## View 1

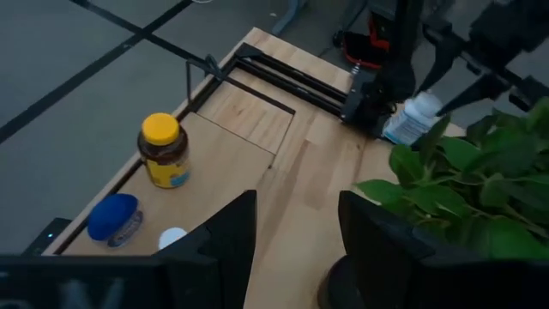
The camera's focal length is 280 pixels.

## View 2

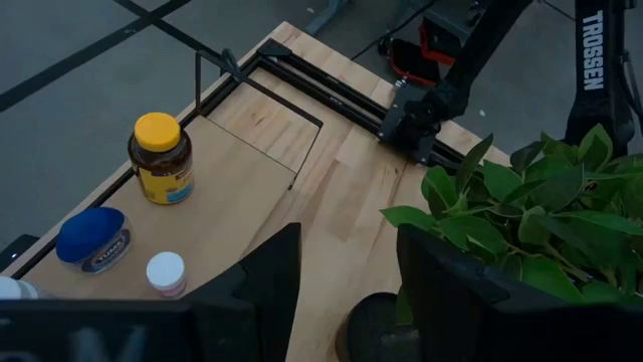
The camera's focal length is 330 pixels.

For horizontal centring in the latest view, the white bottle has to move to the right.
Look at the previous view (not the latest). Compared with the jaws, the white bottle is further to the right in the image.
